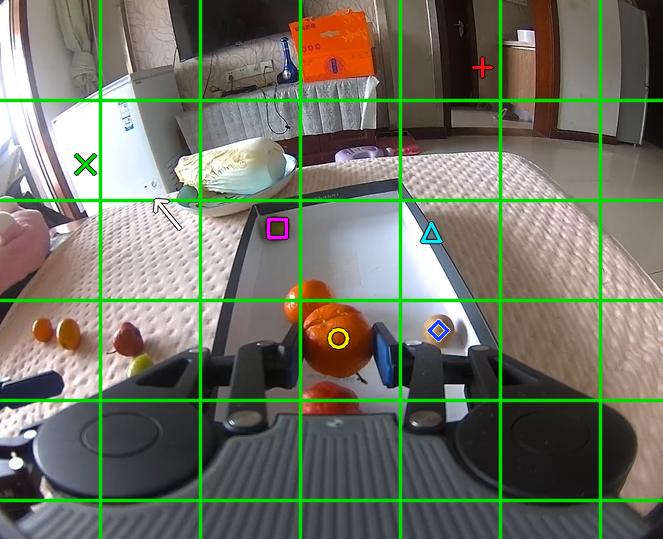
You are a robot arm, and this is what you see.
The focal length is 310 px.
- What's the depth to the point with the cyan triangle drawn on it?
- approximately 25.5 cm
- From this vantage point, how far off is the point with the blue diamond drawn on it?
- approximately 19.8 cm
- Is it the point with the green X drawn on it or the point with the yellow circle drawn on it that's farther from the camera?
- the point with the green X drawn on it
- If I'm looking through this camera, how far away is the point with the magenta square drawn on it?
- approximately 34.6 cm
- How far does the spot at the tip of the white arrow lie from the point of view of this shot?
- approximately 55.2 cm
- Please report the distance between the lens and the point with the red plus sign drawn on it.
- approximately 262.7 cm
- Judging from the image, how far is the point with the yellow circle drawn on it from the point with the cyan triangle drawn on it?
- approximately 16.2 cm
